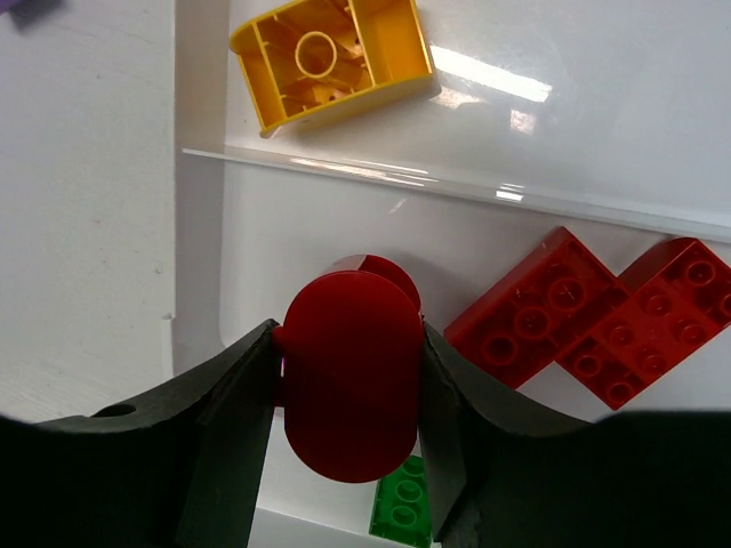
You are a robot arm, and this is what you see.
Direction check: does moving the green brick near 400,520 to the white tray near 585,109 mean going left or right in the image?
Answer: right
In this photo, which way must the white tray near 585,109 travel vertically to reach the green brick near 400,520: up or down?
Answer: down
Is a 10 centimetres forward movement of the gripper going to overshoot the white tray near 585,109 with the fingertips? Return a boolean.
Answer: True
